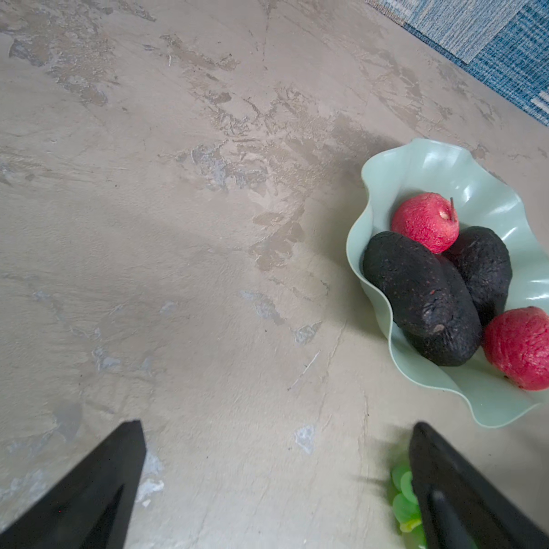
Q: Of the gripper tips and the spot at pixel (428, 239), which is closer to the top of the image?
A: the spot at pixel (428, 239)
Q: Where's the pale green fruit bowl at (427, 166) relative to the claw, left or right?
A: right
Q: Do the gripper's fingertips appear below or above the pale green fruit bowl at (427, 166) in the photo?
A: below
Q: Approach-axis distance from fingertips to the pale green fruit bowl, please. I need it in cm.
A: 23.8 centimetres
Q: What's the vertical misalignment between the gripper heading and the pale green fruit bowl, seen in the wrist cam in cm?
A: 3.6 centimetres up
